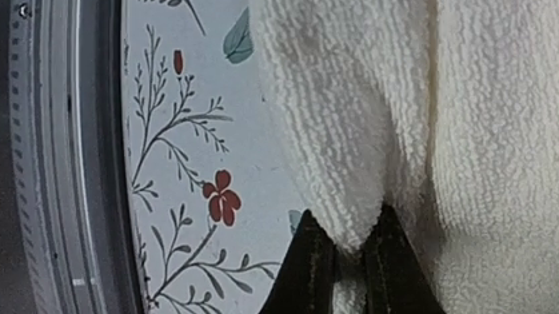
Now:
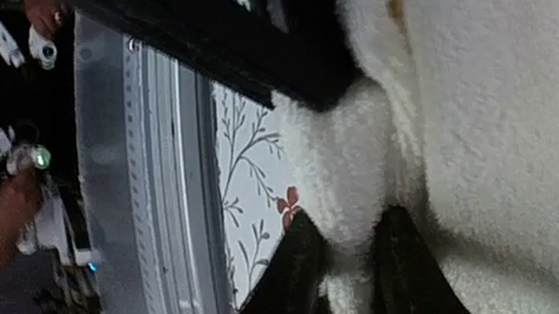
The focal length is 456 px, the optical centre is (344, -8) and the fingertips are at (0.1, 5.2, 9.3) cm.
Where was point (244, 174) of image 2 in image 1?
[161, 156]
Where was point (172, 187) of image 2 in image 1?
[67, 167]
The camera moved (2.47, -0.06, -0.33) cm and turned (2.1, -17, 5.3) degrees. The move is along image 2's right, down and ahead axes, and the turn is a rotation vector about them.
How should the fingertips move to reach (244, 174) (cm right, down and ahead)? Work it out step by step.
In image 1: (161, 156)
Lens distortion: too large to triangulate
Depth by eye ~ 16.6 cm
Right of the camera ~ -3.9 cm
Down from the camera ~ 7.1 cm
From the fingertips = (right, down, depth) - fingertips = (-3.9, 7.1, 16.6) - (0.1, 5.2, 9.3) = (-4.0, 1.9, 7.3) cm
Is that point where the fingertips would close? no
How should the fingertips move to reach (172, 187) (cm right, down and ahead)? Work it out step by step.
In image 1: (67, 167)
Lens distortion: too large to triangulate
Depth by eye ~ 23.3 cm
Right of the camera ~ -9.9 cm
Down from the camera ~ 11.2 cm
From the fingertips = (right, down, depth) - fingertips = (-9.9, 11.2, 23.3) - (0.1, 5.2, 9.3) = (-10.0, 6.0, 14.0) cm
Is that point where the fingertips would close? no
